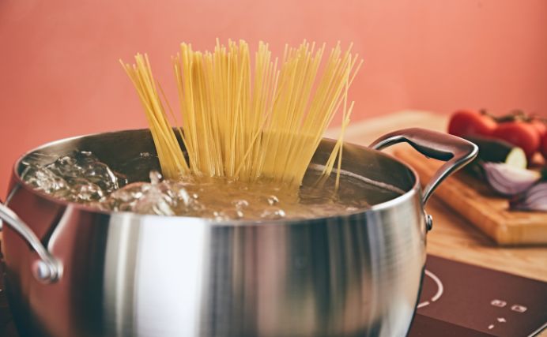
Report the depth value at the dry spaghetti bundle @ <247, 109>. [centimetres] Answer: I'd estimate 71.3 cm.
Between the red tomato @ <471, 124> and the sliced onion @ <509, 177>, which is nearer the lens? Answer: Looks like the sliced onion.
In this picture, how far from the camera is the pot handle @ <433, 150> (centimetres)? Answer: I'd estimate 70.7 cm.
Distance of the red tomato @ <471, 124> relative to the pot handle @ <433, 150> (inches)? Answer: Around 34.0 in, point to point.
